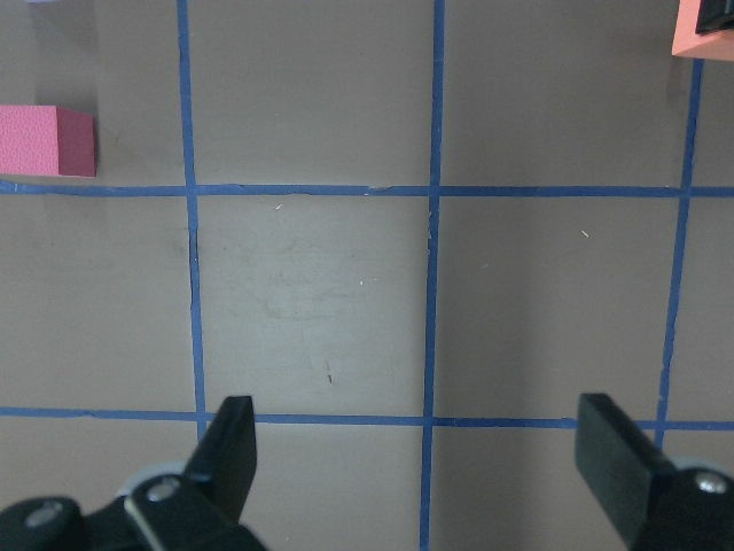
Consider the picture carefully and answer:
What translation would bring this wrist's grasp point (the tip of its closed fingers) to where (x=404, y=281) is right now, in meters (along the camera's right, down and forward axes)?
(0.017, -0.030, 0.377)

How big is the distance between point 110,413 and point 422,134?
43.6 centimetres

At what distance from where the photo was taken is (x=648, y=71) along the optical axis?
49.6 centimetres

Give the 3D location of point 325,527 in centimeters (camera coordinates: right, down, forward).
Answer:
(-5.6, 27.6, 58.3)

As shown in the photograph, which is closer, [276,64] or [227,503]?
[227,503]

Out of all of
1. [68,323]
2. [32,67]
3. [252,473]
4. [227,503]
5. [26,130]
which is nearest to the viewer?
[227,503]

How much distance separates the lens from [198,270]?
54.2cm

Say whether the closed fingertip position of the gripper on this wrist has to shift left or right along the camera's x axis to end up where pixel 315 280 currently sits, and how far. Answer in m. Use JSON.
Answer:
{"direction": "left", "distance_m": 0.072}

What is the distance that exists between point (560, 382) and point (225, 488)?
0.489 meters

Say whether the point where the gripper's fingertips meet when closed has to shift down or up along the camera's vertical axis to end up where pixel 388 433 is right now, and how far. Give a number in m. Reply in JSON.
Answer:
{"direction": "down", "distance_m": 0.129}

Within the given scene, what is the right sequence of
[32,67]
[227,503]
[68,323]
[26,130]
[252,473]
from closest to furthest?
[227,503]
[252,473]
[26,130]
[32,67]
[68,323]

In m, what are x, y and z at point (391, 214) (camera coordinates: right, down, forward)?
(0.015, -0.058, 0.526)

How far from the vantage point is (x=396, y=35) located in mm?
498

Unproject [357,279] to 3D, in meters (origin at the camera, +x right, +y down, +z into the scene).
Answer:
(-0.019, 0.006, 0.538)

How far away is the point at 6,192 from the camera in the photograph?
535 millimetres

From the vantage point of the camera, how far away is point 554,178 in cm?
51.5

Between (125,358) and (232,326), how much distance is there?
0.393 ft

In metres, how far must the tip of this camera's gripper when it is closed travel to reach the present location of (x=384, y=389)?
0.405

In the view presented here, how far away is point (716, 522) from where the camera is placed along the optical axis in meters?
0.087

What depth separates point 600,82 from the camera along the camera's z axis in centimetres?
49.9

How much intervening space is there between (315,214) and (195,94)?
0.161 metres

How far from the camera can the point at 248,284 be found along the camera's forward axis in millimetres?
542

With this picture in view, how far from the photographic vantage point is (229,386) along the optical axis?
56.1 centimetres

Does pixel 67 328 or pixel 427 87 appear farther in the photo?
pixel 67 328

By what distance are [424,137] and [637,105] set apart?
200 mm

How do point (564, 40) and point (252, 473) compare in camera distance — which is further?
point (564, 40)

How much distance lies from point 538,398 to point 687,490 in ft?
1.564
